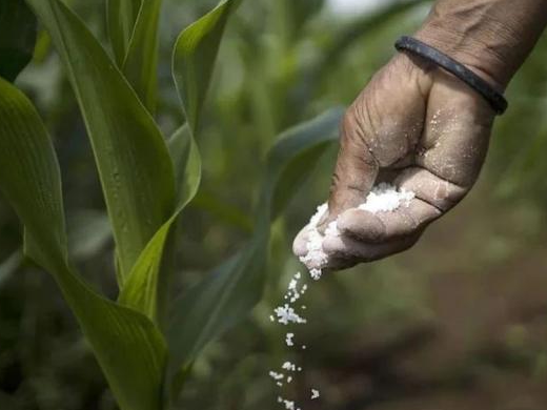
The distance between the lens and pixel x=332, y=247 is 86 centimeters.
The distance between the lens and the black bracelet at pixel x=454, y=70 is 87 centimeters.
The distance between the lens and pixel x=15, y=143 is 86 centimeters.
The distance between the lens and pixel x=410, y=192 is 88 centimeters.
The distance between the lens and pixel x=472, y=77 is 87 centimeters.
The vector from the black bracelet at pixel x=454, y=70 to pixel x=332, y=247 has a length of 11 centimeters.
